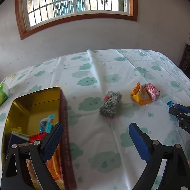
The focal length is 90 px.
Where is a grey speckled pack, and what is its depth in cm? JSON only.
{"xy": [110, 103], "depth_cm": 19.6}
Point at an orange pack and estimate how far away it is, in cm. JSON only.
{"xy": [140, 95], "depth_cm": 20.7}
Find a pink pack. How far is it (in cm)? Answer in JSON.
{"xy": [152, 91], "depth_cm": 21.7}
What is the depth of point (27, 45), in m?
0.76
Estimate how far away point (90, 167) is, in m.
0.14
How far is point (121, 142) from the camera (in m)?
0.16
